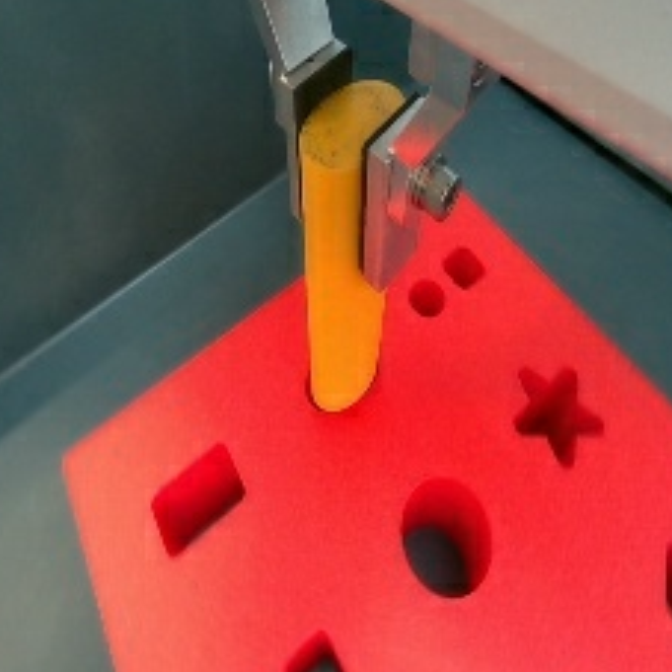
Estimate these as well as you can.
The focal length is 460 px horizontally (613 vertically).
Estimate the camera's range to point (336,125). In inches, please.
~5.0 inches
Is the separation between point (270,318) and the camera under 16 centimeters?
no
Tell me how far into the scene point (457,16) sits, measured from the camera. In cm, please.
~7.2 centimeters
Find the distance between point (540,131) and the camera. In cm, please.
~36.0 centimeters
